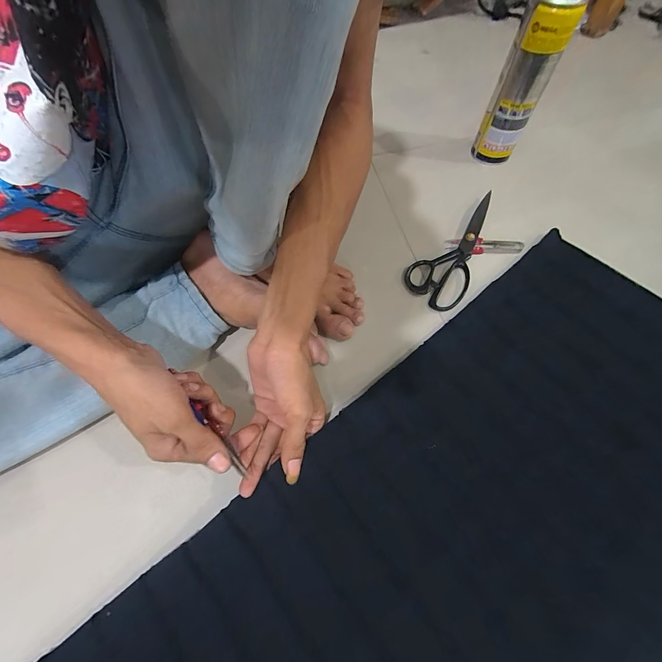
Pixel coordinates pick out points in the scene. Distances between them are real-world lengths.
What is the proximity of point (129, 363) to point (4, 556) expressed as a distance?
0.261 metres

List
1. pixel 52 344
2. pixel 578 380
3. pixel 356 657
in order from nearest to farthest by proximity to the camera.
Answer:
pixel 52 344
pixel 356 657
pixel 578 380

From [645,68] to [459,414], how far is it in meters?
0.937

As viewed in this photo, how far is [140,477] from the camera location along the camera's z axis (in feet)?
1.075

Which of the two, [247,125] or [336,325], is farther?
[336,325]

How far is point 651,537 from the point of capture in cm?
31.2

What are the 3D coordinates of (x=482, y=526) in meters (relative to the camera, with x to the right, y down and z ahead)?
(0.150, 0.193, 0.307)

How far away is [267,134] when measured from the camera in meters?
0.193

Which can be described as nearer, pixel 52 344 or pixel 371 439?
pixel 52 344

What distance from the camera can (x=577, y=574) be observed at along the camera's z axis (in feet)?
0.958

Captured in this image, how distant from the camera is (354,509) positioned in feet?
1.000

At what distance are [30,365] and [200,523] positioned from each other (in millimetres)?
233

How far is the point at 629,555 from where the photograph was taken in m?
0.304

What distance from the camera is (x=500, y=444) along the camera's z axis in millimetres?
338

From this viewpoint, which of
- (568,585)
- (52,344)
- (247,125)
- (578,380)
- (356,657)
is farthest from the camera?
(578,380)

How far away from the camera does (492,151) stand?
0.507m

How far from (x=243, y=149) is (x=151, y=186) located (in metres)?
0.122

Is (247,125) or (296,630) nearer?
(247,125)

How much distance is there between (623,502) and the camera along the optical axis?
1.075 feet

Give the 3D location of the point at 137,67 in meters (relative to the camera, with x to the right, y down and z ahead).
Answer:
(-0.117, -0.158, 0.187)

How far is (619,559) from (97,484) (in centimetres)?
52.5

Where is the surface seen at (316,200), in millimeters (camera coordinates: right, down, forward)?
(-13, -125, 298)

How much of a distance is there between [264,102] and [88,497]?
15.49 inches
